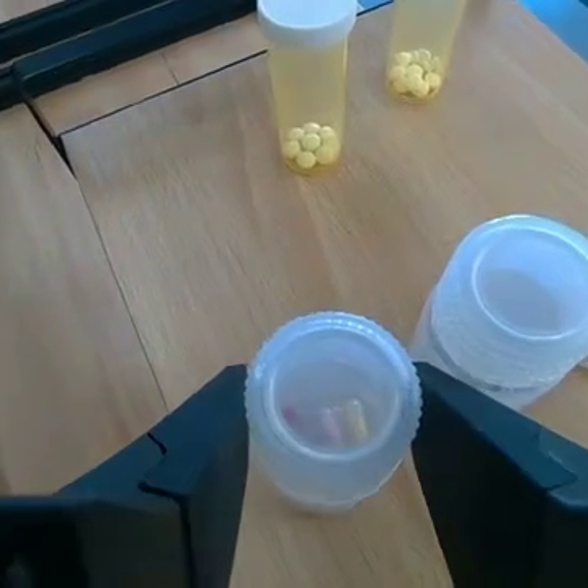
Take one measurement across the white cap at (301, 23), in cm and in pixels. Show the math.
Physical size ≈ 2.5 cm
Opposite edges: (260, 23), (353, 23)
Size in pixels = 353 − 260 = 93 px
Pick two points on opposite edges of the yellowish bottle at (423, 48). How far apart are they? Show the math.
Physical size ≈ 2.2 cm
Opposite edges: (389, 45), (450, 52)
Size in pixels = √((450 − 389)² + (52 − 45)²) = 61 px
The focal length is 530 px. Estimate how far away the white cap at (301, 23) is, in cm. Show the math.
Distance = focal length × physical size / size in pixels = 530 × 2.5 / 93 = 14.2 cm
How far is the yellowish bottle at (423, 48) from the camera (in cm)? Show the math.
Distance = focal length × physical size / size in pixels = 530 × 2.2 / 61 = 19.1 cm
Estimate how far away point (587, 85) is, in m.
0.200
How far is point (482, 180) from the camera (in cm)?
18.4
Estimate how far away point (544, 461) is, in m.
0.066
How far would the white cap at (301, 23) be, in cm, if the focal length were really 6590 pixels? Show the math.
Distance = focal length × physical size / size in pixels = 6590 × 2.5 / 93 = 177.2 cm
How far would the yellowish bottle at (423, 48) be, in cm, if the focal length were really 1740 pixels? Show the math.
Distance = focal length × physical size / size in pixels = 1740 × 2.2 / 61 = 62.8 cm
